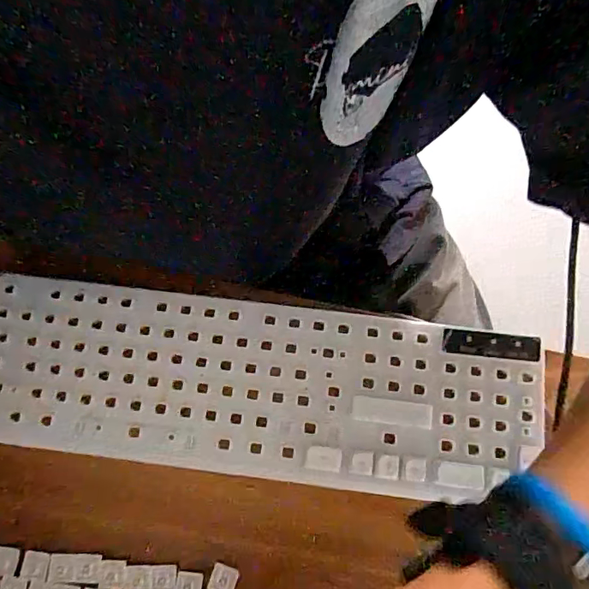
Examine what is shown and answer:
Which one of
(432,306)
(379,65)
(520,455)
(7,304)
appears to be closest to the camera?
(379,65)

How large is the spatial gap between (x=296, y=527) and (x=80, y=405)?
0.18 m

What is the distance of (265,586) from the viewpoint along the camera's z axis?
326 millimetres

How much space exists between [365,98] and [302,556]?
306 mm

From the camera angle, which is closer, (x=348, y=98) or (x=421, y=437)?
(x=348, y=98)

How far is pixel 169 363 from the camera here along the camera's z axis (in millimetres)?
365

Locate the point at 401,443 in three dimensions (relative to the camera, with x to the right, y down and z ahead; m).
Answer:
(0.077, 0.108, 0.345)

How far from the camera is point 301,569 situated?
0.33 meters

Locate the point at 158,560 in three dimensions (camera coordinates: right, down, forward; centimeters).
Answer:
(-9.5, 18.7, 33.1)

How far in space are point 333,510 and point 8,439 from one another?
24.6cm

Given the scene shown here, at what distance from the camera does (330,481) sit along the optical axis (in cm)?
33.8

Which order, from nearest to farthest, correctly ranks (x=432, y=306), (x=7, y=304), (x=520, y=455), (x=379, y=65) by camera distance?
(x=379, y=65) → (x=520, y=455) → (x=7, y=304) → (x=432, y=306)

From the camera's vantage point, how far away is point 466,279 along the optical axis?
56.2 centimetres

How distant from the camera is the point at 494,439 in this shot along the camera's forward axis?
34.8 cm

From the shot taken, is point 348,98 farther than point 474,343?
No

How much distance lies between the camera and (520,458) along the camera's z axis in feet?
1.12

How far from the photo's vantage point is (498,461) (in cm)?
34.2

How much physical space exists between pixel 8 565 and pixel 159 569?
0.10m

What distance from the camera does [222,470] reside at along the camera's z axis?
1.124ft

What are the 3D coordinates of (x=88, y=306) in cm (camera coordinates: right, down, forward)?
(-16.1, 1.0, 37.7)

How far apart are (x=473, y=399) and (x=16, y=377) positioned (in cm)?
34.5

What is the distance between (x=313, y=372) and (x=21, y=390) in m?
0.22

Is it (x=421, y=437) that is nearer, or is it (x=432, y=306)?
(x=421, y=437)
